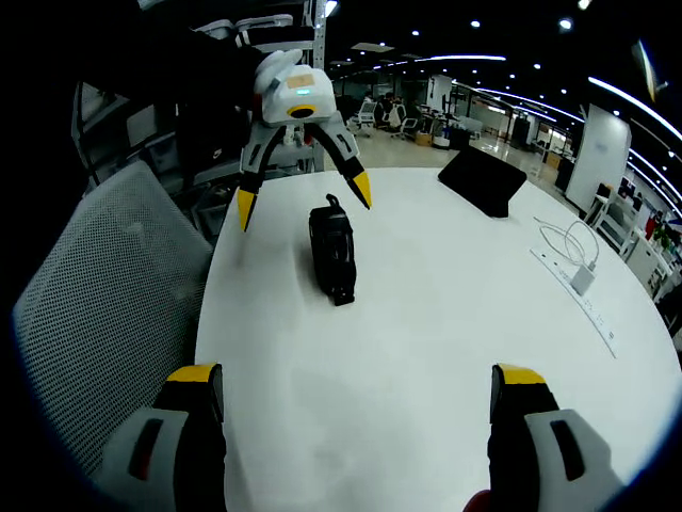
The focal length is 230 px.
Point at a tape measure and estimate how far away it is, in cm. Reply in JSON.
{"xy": [331, 253], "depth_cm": 23.9}
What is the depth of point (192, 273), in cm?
28.7
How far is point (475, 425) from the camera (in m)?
0.147
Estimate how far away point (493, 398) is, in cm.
8.0
